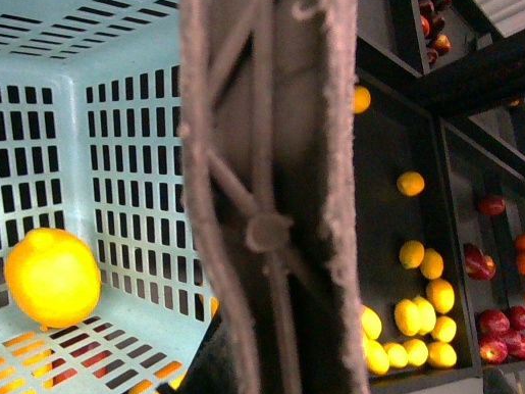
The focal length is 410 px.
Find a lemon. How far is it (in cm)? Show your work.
Position in the image: (50, 268)
Edges: (19, 243), (89, 313)
Apparent size = √((89 - 19)² + (313 - 243)²) = 99 px
Physical size ≈ 7.0 cm
Distance from the camera = focal length × physical size / apparent size = 410 × 7.0 / 99 = 29.0 cm
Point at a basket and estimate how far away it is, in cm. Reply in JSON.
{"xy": [30, 90], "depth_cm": 30.4}
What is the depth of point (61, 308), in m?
0.281
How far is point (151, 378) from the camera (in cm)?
25.9
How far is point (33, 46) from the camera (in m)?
0.260
